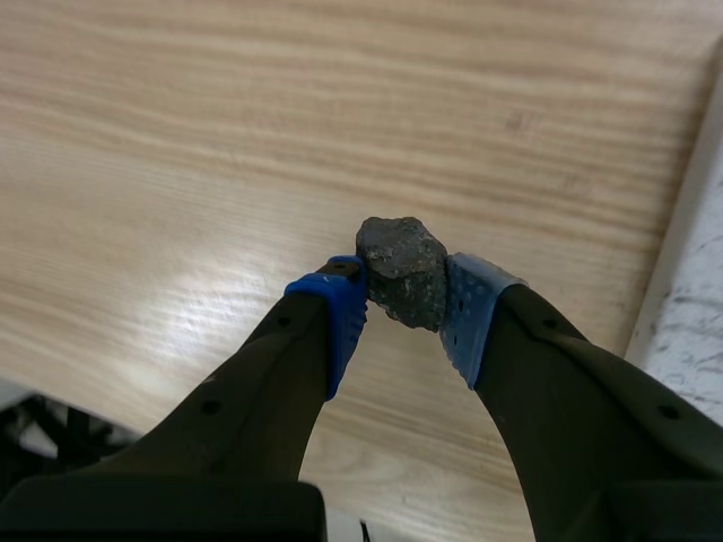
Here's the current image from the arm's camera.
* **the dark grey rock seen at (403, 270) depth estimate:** 12.1 centimetres.
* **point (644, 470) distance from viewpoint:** 6.9 centimetres.
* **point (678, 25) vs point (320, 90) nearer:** Point (678, 25).
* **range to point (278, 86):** 13.4 centimetres.
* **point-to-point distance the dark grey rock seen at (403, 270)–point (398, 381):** 4.3 centimetres.
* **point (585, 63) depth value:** 10.6 centimetres.
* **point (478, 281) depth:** 11.2 centimetres.
